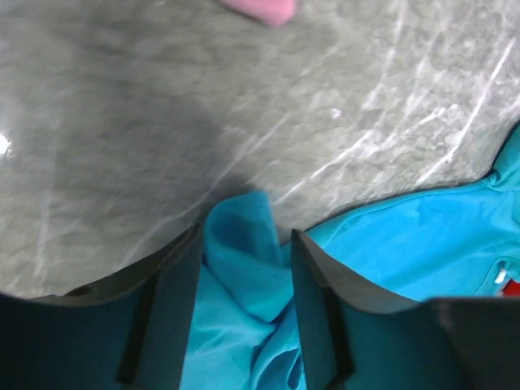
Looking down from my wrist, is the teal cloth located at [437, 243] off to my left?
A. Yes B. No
B. No
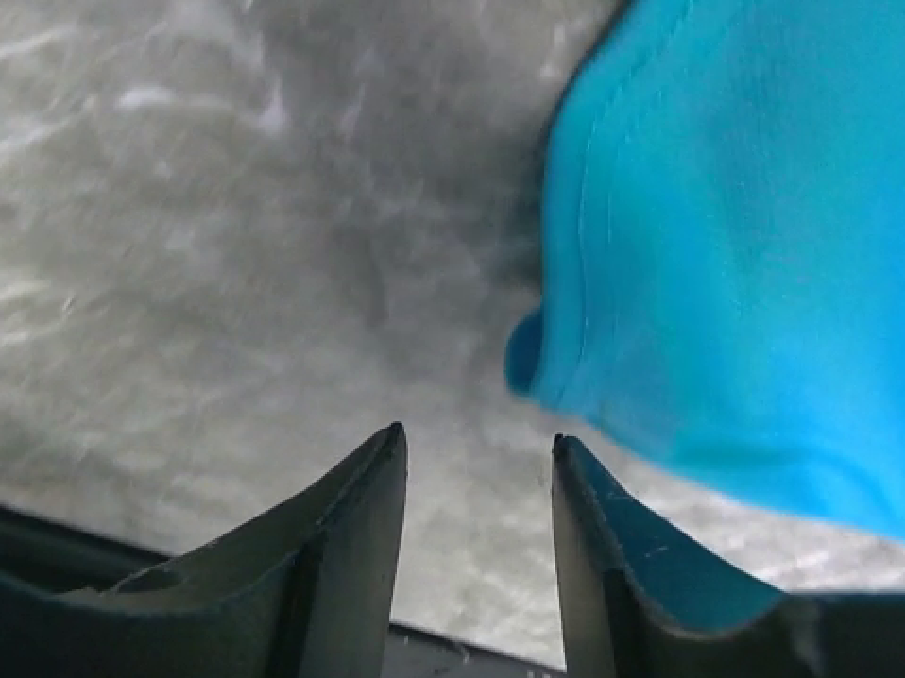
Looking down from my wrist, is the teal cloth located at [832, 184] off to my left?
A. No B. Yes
A. No
